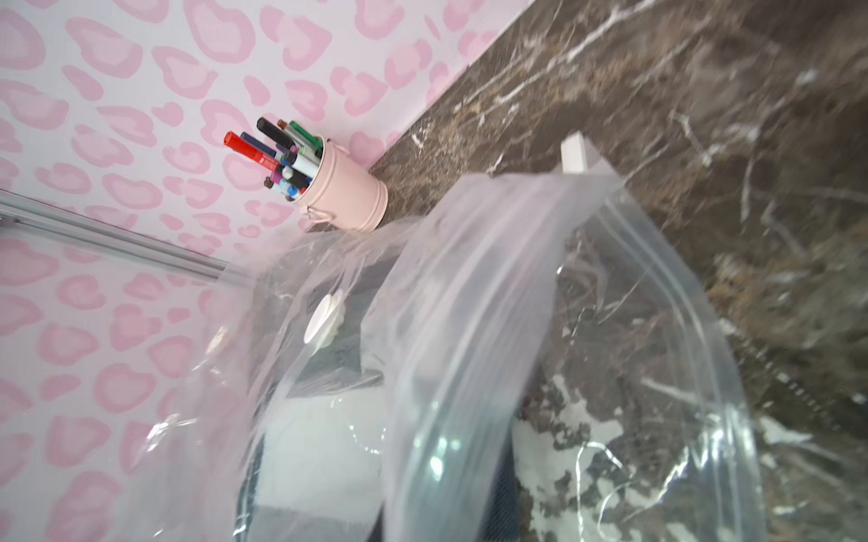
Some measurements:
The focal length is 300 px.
How far into the scene is the red marker, counting from the camera (millimeters)? A rough figure will do. -> approx. 335 mm
open gripper how much for the pink cup (millimeters)? A rough figure will do. -> approx. 107 mm
In this picture, how far from the camera is the pink cup (millimeters)? A rough figure will do. -> approx. 402 mm
